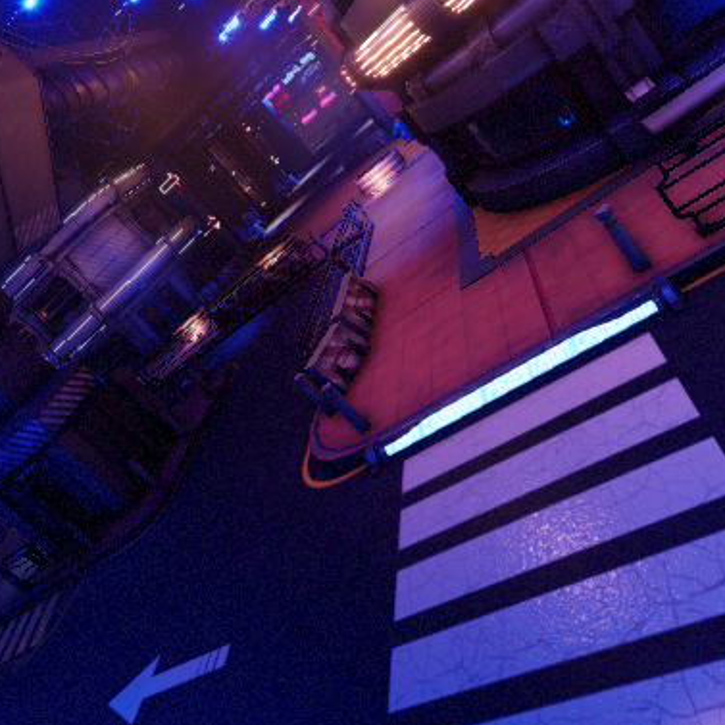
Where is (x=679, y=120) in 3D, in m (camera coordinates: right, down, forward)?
(4.83, -3.78, 10.01)

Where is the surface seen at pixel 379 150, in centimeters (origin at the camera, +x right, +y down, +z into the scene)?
(78, -1201, 3458)

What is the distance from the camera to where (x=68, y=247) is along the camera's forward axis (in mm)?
32701

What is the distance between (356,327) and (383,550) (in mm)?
6392

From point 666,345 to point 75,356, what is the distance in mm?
35701

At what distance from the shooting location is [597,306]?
29.2 feet

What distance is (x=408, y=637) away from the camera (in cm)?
693

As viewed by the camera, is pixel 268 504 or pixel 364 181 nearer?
pixel 268 504

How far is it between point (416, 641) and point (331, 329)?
7400 mm

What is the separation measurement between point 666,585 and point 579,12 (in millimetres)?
8838

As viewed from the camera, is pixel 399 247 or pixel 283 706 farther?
pixel 399 247

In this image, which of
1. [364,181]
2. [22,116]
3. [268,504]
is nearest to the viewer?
[268,504]

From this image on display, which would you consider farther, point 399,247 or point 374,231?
point 374,231

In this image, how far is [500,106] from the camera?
1224 cm

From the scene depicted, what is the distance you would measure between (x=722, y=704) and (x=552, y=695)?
1266mm

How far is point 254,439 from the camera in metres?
14.6

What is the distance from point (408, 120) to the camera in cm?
1463

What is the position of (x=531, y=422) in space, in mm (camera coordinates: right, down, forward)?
(2120, 746, 8290)

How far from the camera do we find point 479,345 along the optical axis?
10.3m

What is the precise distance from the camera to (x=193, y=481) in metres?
15.3

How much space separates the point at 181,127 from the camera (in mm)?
40107

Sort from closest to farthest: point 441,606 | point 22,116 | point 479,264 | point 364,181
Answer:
point 441,606
point 479,264
point 22,116
point 364,181

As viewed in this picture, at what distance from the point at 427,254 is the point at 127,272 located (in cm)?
2405
